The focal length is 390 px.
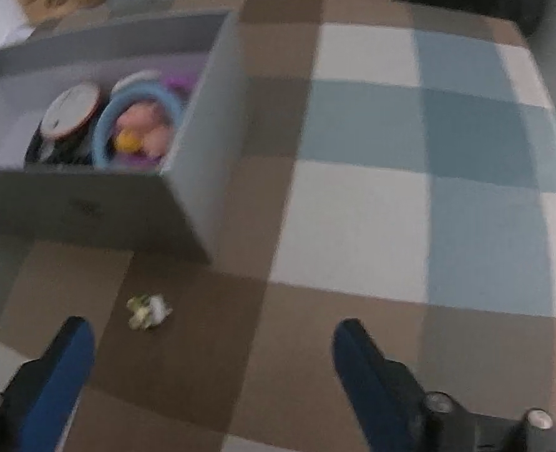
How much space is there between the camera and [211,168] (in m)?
0.146

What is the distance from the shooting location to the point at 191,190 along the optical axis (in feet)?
0.421

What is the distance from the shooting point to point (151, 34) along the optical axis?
0.167m

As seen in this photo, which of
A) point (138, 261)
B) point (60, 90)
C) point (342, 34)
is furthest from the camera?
point (342, 34)

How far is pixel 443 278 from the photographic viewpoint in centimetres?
14.7

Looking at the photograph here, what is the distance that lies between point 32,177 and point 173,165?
0.058m

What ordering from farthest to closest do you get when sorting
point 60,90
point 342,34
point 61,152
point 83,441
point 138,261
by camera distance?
1. point 342,34
2. point 60,90
3. point 61,152
4. point 138,261
5. point 83,441

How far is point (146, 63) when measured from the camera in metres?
0.184

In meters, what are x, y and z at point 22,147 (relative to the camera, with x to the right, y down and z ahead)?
(-0.167, -0.052, 0.210)

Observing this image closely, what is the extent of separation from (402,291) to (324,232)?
41mm

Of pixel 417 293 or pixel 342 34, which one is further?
pixel 342 34

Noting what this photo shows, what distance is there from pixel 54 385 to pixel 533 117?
9.85 inches

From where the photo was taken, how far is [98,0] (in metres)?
0.883

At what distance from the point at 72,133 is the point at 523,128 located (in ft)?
0.824

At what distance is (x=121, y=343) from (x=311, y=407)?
0.081 m

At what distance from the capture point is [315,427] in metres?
0.125

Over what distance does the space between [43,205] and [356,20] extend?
230mm

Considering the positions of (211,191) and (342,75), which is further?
(342,75)

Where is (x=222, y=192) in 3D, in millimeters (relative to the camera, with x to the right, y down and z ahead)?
(-24, -14, 164)

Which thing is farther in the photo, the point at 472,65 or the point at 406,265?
the point at 472,65

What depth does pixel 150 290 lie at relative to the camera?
157mm

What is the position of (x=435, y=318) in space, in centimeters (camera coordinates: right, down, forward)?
(6.3, 3.6, 14.0)

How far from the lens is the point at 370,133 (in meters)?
0.188
